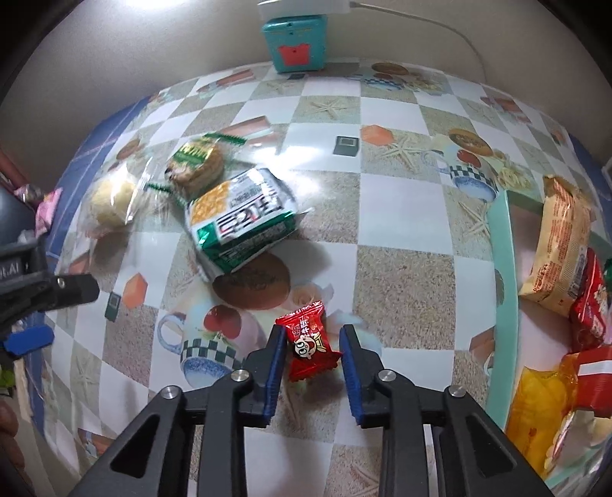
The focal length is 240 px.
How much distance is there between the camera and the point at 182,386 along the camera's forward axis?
12.4cm

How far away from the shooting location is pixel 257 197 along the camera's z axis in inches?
5.26

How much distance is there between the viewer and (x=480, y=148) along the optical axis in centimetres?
16.6

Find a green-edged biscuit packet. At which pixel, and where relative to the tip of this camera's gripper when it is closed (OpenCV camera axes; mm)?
(197, 163), offset (-90, -120, 27)

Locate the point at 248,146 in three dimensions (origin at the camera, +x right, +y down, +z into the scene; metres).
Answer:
(-0.055, -0.110, 0.186)

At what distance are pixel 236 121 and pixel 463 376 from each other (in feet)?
0.966

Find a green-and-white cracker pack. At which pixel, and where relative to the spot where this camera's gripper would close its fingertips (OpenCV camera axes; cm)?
[241, 221], offset (-4.0, -6.4, -0.1)

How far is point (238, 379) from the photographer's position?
0.241ft

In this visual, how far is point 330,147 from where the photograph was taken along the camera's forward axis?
0.574 feet

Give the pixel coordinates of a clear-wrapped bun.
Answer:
[111,199]

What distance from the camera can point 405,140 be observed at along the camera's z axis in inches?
6.79

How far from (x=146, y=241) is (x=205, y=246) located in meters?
0.091

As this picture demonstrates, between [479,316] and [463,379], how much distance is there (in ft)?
0.135

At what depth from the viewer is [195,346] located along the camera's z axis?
5.19 inches

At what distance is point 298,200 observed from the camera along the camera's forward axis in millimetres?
160

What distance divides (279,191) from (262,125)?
117 millimetres

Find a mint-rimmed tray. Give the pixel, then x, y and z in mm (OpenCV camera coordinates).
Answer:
[505,260], at (121, -6, 109)

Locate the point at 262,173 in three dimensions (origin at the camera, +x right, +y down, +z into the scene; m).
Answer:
(-0.031, -0.062, 0.141)

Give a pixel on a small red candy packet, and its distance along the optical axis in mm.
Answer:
(309, 347), 112 mm

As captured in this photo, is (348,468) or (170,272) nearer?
(348,468)

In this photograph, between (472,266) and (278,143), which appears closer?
(472,266)
